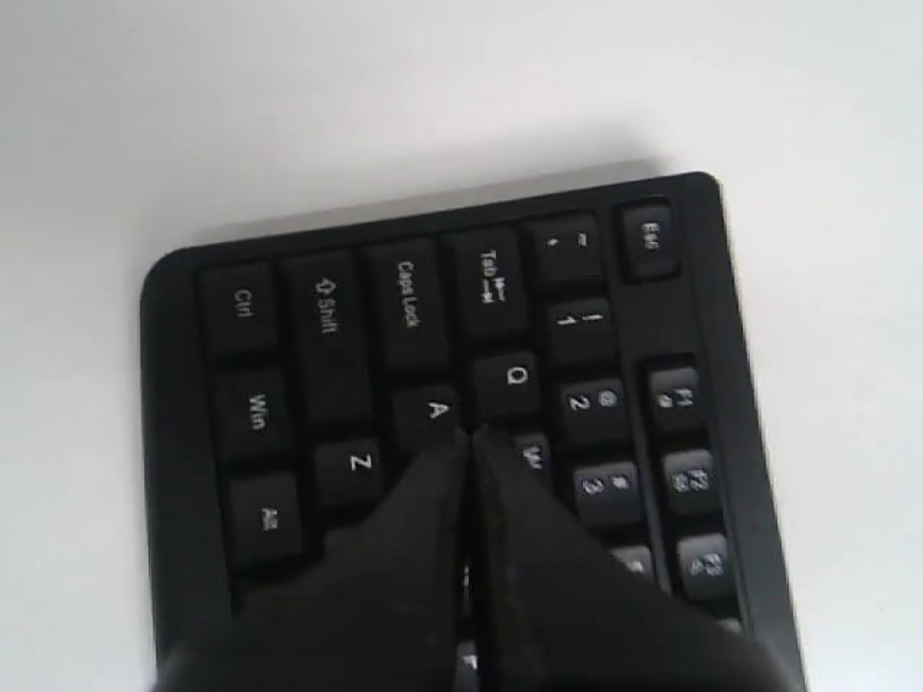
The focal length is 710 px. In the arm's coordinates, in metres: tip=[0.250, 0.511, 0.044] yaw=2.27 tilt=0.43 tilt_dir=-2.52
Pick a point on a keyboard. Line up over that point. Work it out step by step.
Keyboard: pixel (568, 320)
Where the gripper would land: (453, 467)
Error right in the image ≈ 0.025 m
Error up in the image ≈ 0.036 m
Image right, in the arm's axes = (cos(yaw), sin(yaw)) = (cos(2.27), sin(2.27)) = (-0.644, 0.765)
Image up, in the arm's axes = (-sin(yaw), cos(yaw)) = (-0.765, -0.644)
Move = error right * image right + error up * image up = 0.025 * (-0.644, 0.765) + 0.036 * (-0.765, -0.644) = (-0.044, -0.004) m
Goal = tip + move = (0.250, 0.511) + (-0.044, -0.004) = (0.206, 0.507) m
Distance to move = sqrt((-0.044)^2 + (-0.004)^2) = 0.044 m
Lined up before the move (within 0.02 m)? 0.044 >= 0.02, so no
